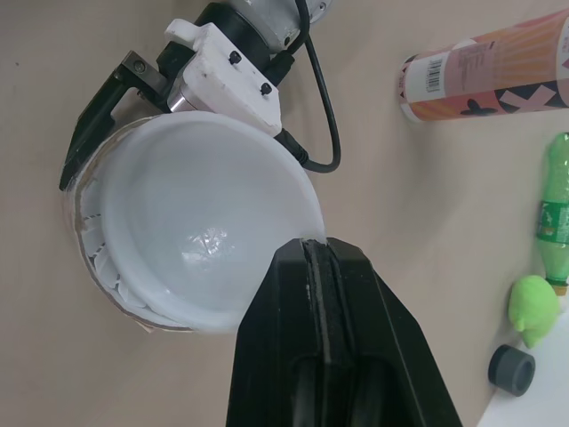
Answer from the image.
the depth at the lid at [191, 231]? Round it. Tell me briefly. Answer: The lid at [191, 231] is at a depth of 12cm.
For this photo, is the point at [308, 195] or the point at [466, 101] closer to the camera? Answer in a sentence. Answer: Of the point at [466, 101] and the point at [308, 195], the one nearer the lens is the point at [308, 195].
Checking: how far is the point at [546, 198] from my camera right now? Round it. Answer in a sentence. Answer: From where the picture was taken, the point at [546, 198] is about 49cm away.
